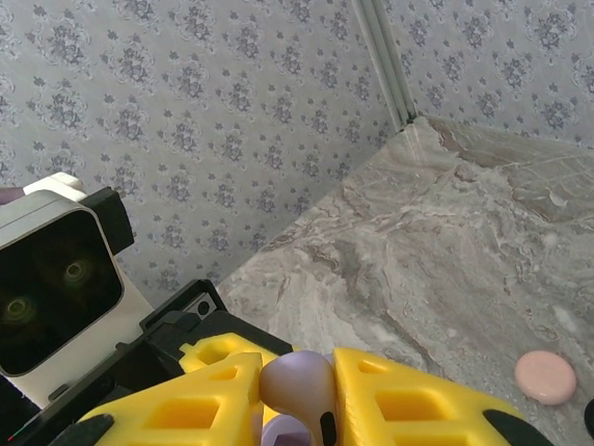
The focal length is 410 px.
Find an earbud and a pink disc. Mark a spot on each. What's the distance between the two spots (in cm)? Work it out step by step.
Earbud: pixel (297, 382), depth ≈ 8.1 cm
Pink disc: pixel (544, 376), depth ≈ 37.4 cm
Difference across the image ≈ 26.1 cm
Depth difference = 37.4 - 8.1 = 29.3 cm
Total distance = √(difference across the image² + depth difference²) = √(26.1² + 29.3²) = 39.2 cm
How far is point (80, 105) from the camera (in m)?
0.57
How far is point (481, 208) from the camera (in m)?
0.58
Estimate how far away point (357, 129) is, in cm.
84.0
